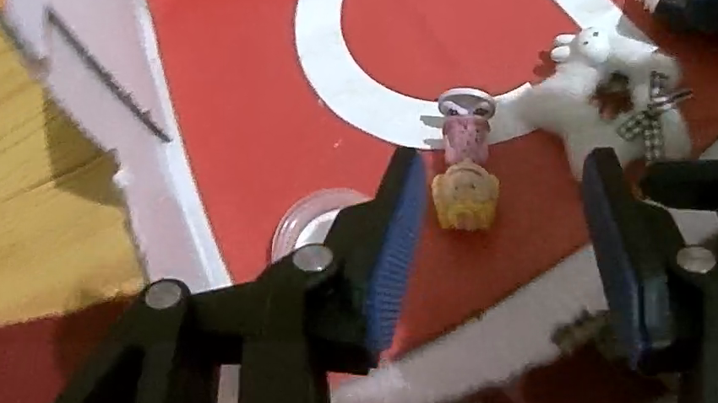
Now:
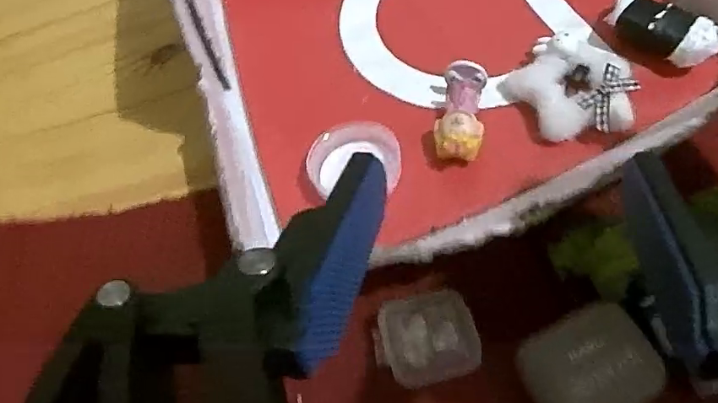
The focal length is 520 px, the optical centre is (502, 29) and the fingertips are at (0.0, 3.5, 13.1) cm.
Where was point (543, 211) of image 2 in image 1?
[595, 321]
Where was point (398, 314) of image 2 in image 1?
out of view
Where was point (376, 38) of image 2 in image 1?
[344, 51]
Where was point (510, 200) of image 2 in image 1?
[543, 277]
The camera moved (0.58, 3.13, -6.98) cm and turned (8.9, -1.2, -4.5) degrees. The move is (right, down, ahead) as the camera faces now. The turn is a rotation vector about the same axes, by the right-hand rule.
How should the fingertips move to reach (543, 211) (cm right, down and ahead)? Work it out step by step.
Same point in image 1: (595, 321)
Lens distortion: too large to triangulate
Estimated depth ~ 17.5 cm
Right of the camera ~ 1.4 cm
Down from the camera ~ 6.4 cm
From the fingertips = (right, down, depth) - fingertips = (1.4, 6.4, 17.5) - (0.0, 3.5, 13.1) = (1.4, 2.9, 4.4) cm
Between the fingers? no
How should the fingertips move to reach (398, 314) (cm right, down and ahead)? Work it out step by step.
Same point in image 1: out of view, so can't triangulate
Estimated depth ~ 17.1 cm
Right of the camera ~ -3.9 cm
Down from the camera ~ 10.7 cm
From the fingertips = (right, down, depth) - fingertips = (-3.9, 10.7, 17.1) - (0.0, 3.5, 13.1) = (-3.9, 7.2, 4.0) cm
Between the fingers? no
